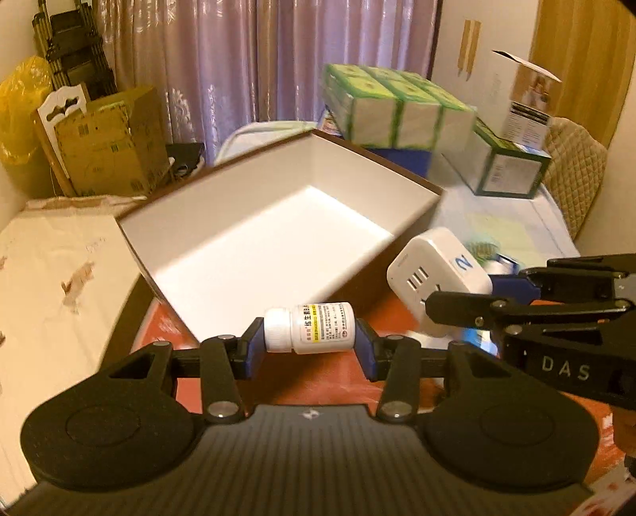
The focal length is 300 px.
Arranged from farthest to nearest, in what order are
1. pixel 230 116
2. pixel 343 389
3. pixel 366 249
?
1. pixel 230 116
2. pixel 366 249
3. pixel 343 389

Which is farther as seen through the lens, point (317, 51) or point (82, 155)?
point (317, 51)

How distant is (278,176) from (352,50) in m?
1.175

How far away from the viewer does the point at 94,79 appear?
114.5 cm

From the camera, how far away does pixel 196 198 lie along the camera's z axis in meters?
0.375

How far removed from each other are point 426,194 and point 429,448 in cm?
37.8

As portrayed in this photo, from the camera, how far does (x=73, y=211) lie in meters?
0.907

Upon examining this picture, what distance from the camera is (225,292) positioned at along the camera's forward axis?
376 mm

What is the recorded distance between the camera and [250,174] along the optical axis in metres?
0.424

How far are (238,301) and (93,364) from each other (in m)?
0.483

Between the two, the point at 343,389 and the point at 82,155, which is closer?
the point at 343,389

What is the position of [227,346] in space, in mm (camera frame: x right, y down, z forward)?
(-31, 35, 105)

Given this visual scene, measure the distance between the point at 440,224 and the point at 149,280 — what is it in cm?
45.9

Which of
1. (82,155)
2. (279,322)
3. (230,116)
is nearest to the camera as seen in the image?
(279,322)

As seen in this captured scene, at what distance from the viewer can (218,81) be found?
1365mm

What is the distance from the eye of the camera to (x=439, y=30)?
3.430 feet

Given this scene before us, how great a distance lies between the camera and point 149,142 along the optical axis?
1005 millimetres

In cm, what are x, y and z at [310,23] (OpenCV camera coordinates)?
(-0.3, -111.4, 112.7)

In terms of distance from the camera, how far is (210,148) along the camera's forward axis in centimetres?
165.3

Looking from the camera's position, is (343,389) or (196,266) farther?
(196,266)

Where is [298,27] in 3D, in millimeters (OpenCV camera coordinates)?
(-62, -1088, 1131)

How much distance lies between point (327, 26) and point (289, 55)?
24.6 centimetres

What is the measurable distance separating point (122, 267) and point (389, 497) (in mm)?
895
